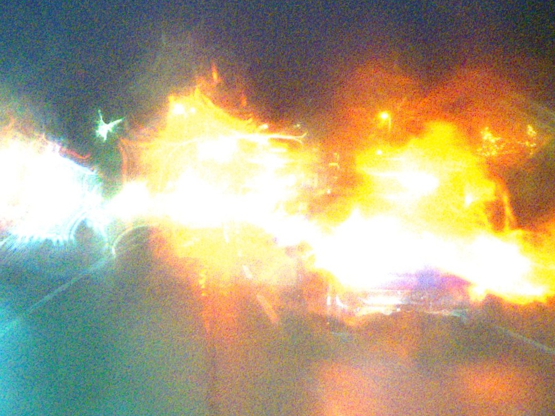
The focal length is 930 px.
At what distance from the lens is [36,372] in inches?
311

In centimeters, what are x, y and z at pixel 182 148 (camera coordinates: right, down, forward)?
(-662, -396, 6387)

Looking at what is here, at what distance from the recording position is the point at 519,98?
27631 millimetres

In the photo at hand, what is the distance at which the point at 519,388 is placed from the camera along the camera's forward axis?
25.3ft

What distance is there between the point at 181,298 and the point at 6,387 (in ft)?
21.1

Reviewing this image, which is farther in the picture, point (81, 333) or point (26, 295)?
point (26, 295)

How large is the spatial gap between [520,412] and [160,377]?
2.85 meters

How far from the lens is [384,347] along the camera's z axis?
939 cm

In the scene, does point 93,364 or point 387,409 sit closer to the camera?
point 387,409

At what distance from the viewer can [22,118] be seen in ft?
205

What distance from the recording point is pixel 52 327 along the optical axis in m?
10.2

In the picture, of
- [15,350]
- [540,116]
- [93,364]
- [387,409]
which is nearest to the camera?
[387,409]

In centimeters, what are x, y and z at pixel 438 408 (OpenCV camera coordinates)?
(117, 140, 689)

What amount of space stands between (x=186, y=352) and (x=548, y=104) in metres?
24.7

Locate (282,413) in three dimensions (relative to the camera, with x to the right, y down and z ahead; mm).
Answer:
(33, 1402, 6650)

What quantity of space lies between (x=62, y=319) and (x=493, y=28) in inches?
781

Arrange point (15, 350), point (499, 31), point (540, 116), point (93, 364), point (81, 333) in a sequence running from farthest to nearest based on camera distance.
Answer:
1. point (540, 116)
2. point (499, 31)
3. point (81, 333)
4. point (15, 350)
5. point (93, 364)

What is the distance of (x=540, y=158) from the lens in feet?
104

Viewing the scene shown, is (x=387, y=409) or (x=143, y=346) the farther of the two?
(x=143, y=346)

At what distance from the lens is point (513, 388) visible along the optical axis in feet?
25.1

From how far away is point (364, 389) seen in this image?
752 cm

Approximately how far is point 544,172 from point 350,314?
19.7 meters

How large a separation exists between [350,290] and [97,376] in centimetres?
292
